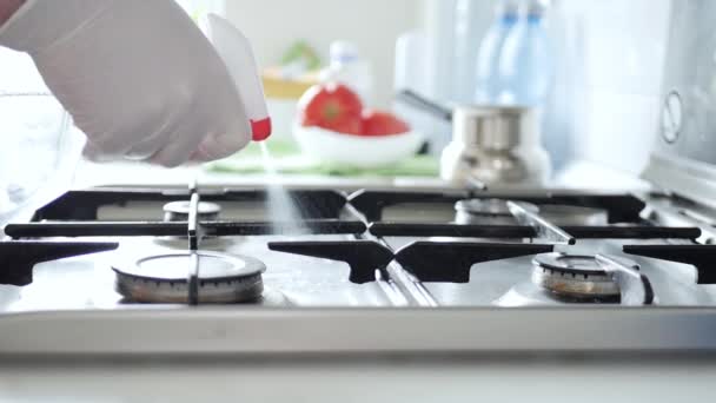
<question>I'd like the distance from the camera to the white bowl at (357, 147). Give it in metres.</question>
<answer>I'd say 1.98 m.</answer>
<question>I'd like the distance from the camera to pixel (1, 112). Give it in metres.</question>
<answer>I'd say 1.36 m.</answer>
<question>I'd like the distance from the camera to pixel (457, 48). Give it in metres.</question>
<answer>I'd say 2.40 m.</answer>
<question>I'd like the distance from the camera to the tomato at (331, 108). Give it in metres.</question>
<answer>I'd say 2.08 m.</answer>
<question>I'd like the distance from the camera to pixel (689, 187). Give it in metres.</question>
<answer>I'd say 1.54 m.</answer>
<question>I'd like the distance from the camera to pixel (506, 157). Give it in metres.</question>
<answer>I'd say 1.82 m.</answer>
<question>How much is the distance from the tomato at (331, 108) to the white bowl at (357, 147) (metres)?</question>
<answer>Somewhere around 0.12 m.</answer>
